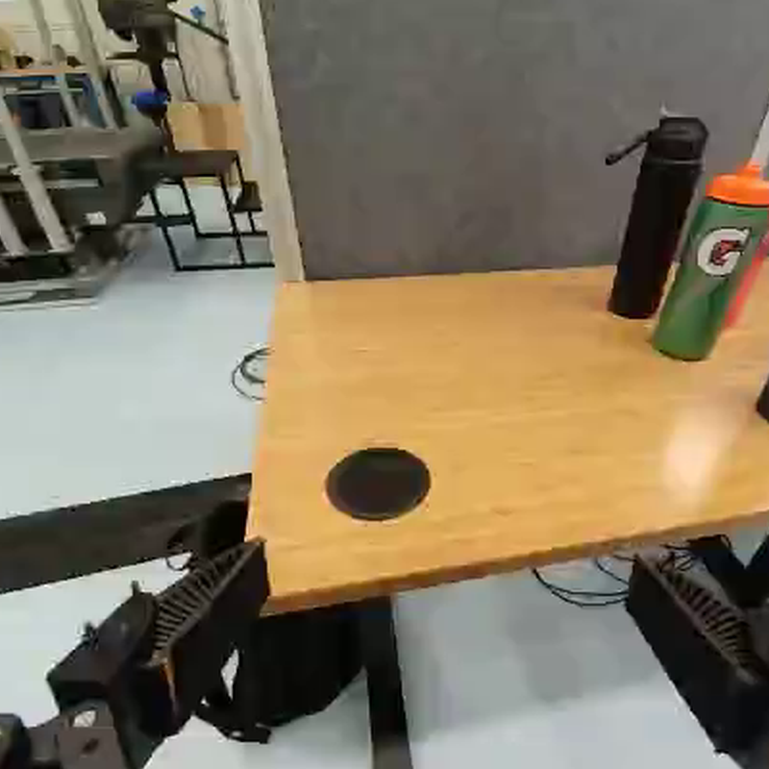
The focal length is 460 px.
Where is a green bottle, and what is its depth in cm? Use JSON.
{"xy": [702, 283], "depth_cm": 54.6}
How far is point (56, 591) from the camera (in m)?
1.100
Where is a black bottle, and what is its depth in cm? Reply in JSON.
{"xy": [658, 225], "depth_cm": 61.8}
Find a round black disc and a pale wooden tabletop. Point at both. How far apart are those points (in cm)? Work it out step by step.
Round black disc: at (375, 481), depth ≈ 41.4 cm
Pale wooden tabletop: at (487, 398), depth ≈ 52.7 cm
Gap in the image plane ≈ 14.1 cm
Depth gap = 52.7 − 41.4 = 11.3 cm
Straight-line distance = √(gap in the image plane² + depth gap²) = √(14.1² + 11.3²) = 18.1 cm
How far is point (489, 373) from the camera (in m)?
0.570
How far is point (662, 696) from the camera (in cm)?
94.6
